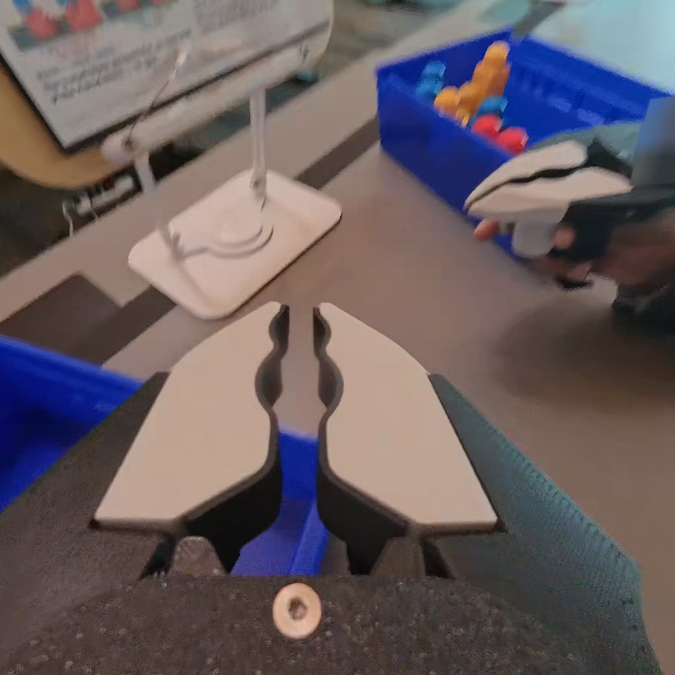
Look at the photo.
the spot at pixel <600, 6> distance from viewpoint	0.89 meters
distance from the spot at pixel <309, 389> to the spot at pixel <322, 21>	0.35 meters
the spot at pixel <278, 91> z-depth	2.23 meters
